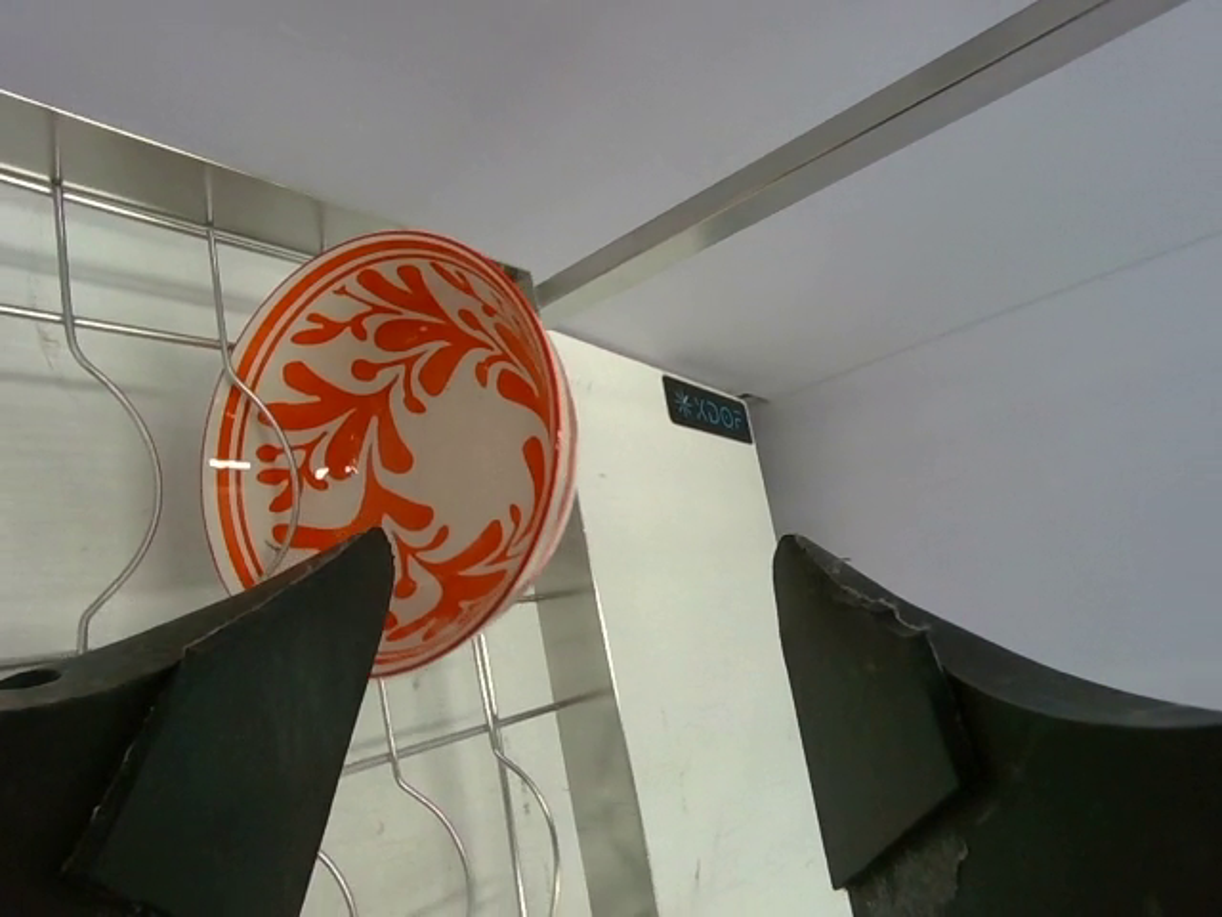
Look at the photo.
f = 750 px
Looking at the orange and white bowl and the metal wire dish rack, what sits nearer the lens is the orange and white bowl.
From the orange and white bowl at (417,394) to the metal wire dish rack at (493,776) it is 16.2cm.
